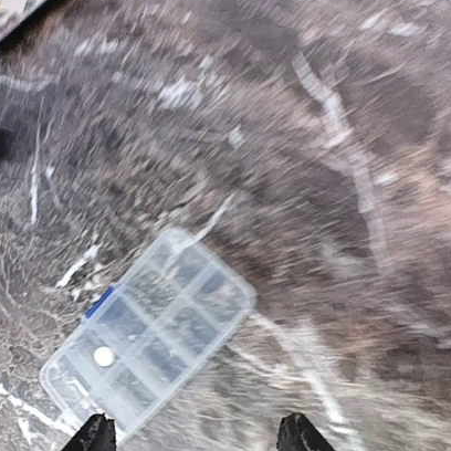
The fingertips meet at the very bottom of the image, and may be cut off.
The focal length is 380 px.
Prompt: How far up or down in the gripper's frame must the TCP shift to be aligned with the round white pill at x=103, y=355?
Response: 0.070 meters down

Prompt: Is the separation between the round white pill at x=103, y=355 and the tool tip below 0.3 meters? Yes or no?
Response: yes

